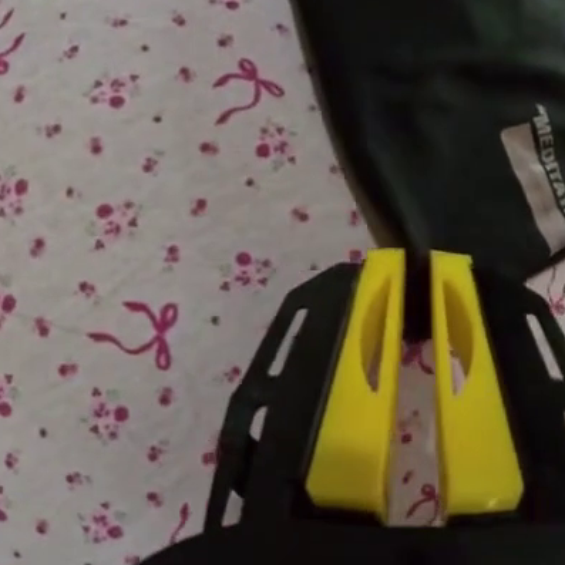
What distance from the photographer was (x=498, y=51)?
210 mm

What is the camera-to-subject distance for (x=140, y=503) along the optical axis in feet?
0.570

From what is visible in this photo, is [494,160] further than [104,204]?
Yes

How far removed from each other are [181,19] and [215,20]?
0.018m

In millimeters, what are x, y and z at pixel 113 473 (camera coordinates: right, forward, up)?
(-83, 172, -85)

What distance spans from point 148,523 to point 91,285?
11.1 centimetres

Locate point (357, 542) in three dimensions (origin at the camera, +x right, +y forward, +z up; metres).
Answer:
(0.008, 0.051, -0.038)

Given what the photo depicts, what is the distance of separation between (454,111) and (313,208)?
0.345 ft

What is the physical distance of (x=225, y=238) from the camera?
0.616ft

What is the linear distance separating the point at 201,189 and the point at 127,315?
0.065 meters

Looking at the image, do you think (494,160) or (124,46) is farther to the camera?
(494,160)

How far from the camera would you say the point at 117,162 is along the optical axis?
0.176 metres

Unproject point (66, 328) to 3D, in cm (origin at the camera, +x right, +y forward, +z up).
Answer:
(-9.7, 17.0, -2.0)

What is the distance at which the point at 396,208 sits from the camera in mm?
198

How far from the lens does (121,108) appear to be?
17.6 centimetres

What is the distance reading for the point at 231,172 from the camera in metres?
0.188

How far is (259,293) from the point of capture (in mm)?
191

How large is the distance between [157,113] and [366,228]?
0.119 m

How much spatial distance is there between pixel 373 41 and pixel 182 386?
202 millimetres

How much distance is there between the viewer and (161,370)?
17.9 centimetres
